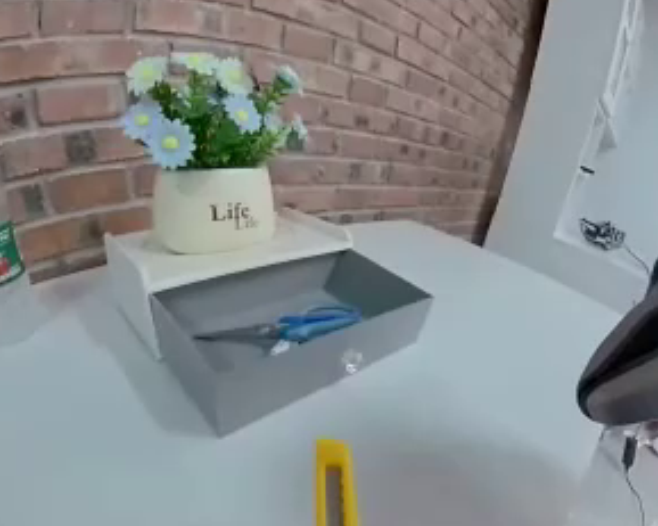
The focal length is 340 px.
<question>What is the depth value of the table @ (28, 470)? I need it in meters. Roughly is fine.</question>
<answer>approx. 0.17 meters</answer>
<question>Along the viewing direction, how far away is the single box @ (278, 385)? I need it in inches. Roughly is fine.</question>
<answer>approx. 10 inches</answer>
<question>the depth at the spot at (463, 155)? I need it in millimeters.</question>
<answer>approx. 1151 millimeters</answer>
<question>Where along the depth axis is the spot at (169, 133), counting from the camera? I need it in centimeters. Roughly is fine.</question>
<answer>approx. 27 centimeters</answer>
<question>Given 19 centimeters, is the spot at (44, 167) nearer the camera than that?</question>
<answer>no</answer>
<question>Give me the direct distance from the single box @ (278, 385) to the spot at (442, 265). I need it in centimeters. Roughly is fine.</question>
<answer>approx. 50 centimeters</answer>
